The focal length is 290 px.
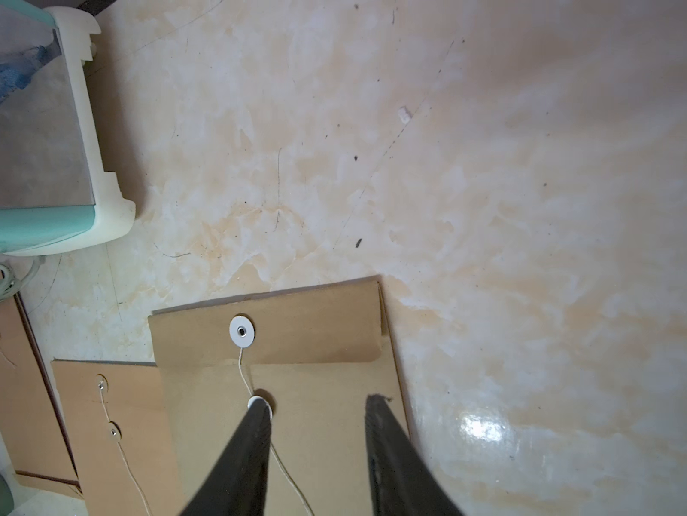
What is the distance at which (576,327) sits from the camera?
16.3 centimetres

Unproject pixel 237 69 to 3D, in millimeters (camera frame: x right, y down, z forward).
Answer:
(-77, -127, 197)

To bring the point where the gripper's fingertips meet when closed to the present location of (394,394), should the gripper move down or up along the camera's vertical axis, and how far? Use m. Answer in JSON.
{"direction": "down", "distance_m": 0.038}

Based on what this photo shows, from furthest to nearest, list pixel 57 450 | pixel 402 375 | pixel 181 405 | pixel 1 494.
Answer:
pixel 1 494 → pixel 57 450 → pixel 181 405 → pixel 402 375

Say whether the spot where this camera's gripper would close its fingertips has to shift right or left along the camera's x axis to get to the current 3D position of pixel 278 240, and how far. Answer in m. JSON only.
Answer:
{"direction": "left", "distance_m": 0.040}

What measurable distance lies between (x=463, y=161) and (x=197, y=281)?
0.22 meters

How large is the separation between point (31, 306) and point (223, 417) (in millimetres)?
343

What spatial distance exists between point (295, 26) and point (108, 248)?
271mm

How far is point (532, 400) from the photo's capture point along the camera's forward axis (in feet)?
0.58

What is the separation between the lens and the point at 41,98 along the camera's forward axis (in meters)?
0.19

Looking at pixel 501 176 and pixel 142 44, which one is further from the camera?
pixel 142 44

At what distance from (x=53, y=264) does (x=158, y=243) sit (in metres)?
0.20

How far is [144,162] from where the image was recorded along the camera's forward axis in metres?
0.24

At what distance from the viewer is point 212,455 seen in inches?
10.83

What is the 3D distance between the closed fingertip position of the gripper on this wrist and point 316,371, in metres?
0.13

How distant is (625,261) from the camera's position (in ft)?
0.50

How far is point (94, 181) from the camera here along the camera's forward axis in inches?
8.43

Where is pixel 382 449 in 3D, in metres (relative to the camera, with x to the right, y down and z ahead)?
(0.009, 0.046, 0.077)

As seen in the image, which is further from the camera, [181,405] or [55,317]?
[55,317]

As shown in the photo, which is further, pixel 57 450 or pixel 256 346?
pixel 57 450

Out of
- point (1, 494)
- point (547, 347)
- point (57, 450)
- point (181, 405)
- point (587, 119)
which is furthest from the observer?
point (1, 494)

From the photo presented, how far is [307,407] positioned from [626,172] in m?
0.23

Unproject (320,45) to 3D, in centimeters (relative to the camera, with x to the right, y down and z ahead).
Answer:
(-1.6, -12.4, 17.7)

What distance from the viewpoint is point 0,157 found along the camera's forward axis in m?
0.17

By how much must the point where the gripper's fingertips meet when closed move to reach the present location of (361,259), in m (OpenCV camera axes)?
(0.019, -0.047, 0.096)

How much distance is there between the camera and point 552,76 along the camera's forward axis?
0.15 metres

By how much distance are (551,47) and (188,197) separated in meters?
0.25
